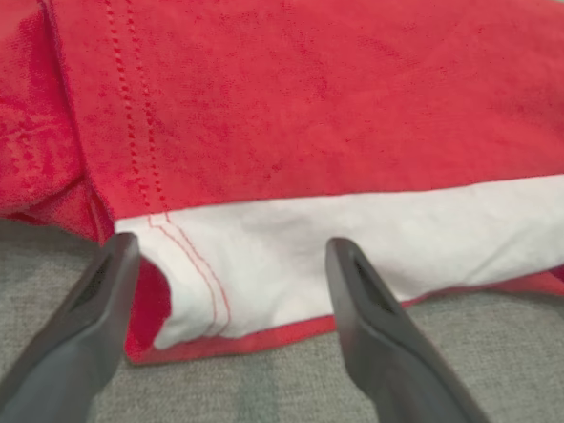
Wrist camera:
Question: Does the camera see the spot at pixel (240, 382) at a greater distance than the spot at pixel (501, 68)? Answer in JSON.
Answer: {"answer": false}

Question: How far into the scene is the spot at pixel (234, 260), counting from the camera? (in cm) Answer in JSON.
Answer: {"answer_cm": 11.7}

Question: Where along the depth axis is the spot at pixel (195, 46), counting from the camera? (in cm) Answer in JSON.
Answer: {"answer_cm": 11.6}

